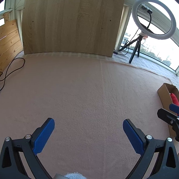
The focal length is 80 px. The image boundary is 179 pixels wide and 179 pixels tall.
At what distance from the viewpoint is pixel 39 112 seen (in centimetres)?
20.7

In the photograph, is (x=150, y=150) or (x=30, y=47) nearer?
(x=150, y=150)

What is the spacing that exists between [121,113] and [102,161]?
151 millimetres

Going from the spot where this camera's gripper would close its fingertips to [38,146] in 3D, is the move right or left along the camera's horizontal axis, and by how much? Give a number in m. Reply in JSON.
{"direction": "left", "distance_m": 0.047}

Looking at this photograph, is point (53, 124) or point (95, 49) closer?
point (53, 124)

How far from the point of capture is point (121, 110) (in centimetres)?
24.7

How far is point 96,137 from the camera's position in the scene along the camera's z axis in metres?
0.191

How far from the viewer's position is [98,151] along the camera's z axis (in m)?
0.168

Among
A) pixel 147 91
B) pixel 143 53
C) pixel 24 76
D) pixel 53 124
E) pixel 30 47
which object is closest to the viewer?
pixel 53 124

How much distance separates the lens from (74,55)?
405 mm

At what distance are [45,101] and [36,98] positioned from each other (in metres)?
0.035

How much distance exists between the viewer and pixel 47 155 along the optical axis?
0.141m

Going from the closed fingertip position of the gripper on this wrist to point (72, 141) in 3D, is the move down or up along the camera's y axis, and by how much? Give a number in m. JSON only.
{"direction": "down", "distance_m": 0.085}

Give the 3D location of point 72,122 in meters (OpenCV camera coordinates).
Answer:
(-0.044, 0.086, 0.209)

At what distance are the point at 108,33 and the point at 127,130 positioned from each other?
0.431 meters

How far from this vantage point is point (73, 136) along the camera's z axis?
186mm

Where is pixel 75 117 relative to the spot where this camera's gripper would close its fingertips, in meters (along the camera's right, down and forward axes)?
(-0.037, 0.033, 0.089)

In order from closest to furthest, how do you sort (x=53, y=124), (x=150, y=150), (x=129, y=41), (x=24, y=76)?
(x=150, y=150), (x=53, y=124), (x=24, y=76), (x=129, y=41)

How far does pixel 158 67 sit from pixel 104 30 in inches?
21.99

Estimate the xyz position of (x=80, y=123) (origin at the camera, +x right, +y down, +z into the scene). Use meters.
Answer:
(-0.023, 0.090, 0.209)

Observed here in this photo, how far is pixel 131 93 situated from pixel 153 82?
0.716ft

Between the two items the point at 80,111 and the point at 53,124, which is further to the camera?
the point at 80,111

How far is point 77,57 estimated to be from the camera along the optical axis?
1.296ft

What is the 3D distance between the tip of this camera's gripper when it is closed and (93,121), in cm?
10.0

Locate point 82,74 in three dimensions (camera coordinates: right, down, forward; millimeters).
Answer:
(-28, -58, 322)

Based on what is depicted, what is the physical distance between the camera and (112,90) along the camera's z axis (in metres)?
0.294

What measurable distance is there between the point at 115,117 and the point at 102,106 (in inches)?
1.98
